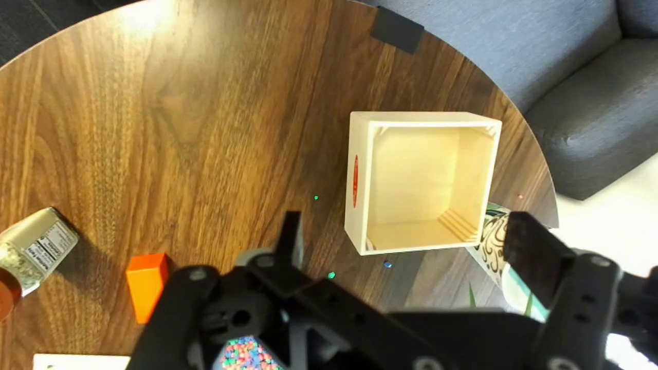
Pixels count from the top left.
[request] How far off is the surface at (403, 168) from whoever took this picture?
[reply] Roughly 41.6 centimetres
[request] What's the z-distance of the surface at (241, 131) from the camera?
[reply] Roughly 36.7 centimetres
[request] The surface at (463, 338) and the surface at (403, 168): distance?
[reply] Roughly 33.8 centimetres
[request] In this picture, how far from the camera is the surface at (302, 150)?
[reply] Roughly 38.7 centimetres
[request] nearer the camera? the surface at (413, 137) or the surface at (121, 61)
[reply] The surface at (121, 61)
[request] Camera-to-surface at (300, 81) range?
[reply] Roughly 36.3 centimetres
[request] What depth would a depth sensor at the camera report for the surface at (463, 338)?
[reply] Roughly 8.6 centimetres
